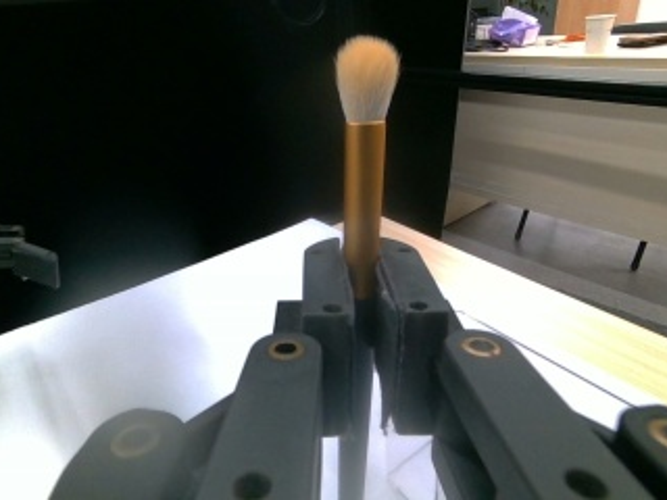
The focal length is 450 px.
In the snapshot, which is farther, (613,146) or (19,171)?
(613,146)

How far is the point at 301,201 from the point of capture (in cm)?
158.0

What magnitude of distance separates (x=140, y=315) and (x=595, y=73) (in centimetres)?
106.7

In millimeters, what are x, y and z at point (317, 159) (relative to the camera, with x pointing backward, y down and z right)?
(-1554, -311, -54)

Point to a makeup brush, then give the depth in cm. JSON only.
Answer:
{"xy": [363, 157], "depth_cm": 8.6}

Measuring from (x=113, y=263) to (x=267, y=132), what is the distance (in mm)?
601

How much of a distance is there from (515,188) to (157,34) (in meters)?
1.222

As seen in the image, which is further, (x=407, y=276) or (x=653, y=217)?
(x=653, y=217)

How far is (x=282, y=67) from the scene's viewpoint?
1.378 m

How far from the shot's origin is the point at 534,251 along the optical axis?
1.779m

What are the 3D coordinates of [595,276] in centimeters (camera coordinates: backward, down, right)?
(-159.5, 9.1, 90.7)

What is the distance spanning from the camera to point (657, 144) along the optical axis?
121.4cm

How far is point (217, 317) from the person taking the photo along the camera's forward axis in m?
0.438

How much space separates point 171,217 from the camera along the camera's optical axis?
49.72 inches

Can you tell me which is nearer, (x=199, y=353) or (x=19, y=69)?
(x=199, y=353)

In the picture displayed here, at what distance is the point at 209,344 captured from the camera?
403 millimetres

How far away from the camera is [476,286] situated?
48.7 cm

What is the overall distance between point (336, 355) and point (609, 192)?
1.527m
